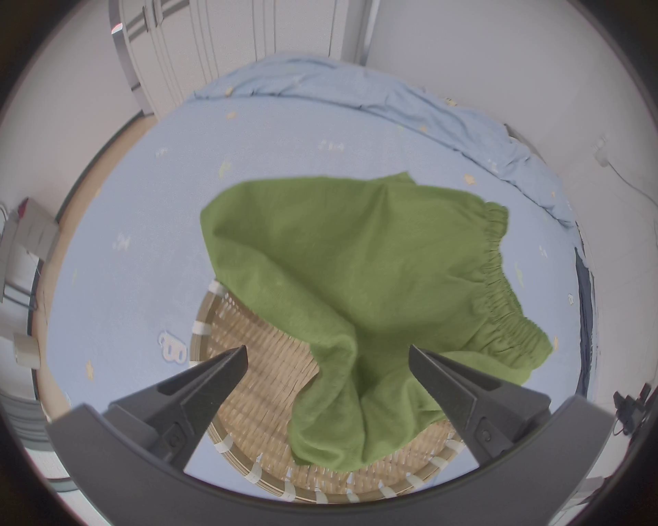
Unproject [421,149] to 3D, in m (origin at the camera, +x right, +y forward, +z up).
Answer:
(0.216, 0.341, 0.264)

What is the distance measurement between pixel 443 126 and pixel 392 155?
0.25 m

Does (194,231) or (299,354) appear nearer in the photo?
(299,354)

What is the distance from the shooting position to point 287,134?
31.4cm

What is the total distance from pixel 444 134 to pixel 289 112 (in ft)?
1.36

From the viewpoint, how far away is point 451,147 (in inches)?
14.61

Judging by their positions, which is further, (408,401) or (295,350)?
(295,350)

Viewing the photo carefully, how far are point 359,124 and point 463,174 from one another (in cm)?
27.5

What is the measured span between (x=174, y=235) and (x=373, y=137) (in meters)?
0.42

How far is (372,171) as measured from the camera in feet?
0.95

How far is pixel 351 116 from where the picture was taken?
0.36 metres

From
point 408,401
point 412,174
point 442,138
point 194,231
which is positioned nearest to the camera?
point 408,401

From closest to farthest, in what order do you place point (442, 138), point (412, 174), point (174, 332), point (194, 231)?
point (174, 332)
point (194, 231)
point (412, 174)
point (442, 138)

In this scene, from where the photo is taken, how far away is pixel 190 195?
244 mm

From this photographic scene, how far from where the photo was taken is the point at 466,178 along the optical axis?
12.89 inches

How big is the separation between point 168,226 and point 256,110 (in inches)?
14.68

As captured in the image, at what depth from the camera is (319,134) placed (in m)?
0.32

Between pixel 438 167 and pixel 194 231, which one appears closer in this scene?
pixel 194 231

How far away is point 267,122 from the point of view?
0.33 m

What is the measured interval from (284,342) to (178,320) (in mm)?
144

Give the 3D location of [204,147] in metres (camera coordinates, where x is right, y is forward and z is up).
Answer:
(-0.268, 0.291, 0.250)

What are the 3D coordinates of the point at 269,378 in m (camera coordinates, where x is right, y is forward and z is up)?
(-0.057, 0.148, -0.112)

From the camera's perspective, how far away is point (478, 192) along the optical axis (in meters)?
0.32
